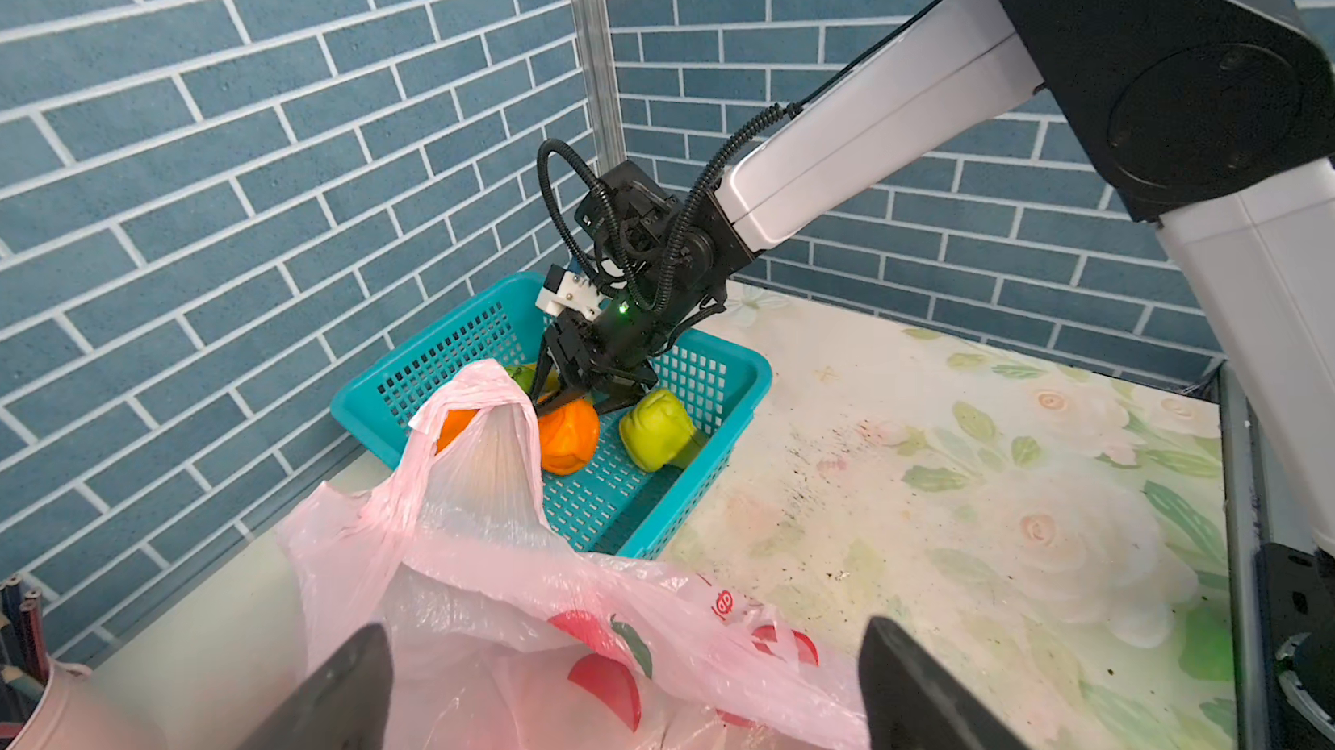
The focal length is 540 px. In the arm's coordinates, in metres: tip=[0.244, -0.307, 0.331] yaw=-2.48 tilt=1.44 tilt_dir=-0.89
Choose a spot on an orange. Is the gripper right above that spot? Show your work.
Orange: at (569, 440)
Spot straight below the gripper: below the picture
Offset right in the picture ≈ -0.076 m
Offset up in the picture ≈ 0.316 m
Picture right, in the arm's axes = (cos(yaw), sin(yaw)) = (cos(-2.48), sin(-2.48)) = (-0.789, -0.614)
Picture up, in the arm's axes = (-sin(yaw), cos(yaw)) = (0.614, -0.789)
Move = offset right × picture right + offset up × picture up = -0.076 × (-0.789, -0.614) + 0.316 × (0.614, -0.789) = (0.254, -0.203) m
Goal = tip + move = (0.244, -0.307) + (0.254, -0.203) = (0.498, -0.510) m
Distance to move = √(0.254² + (-0.203)²) = 0.325 m
Lined up (within 0.02 m)? 0.325 ≥ 0.02, so no
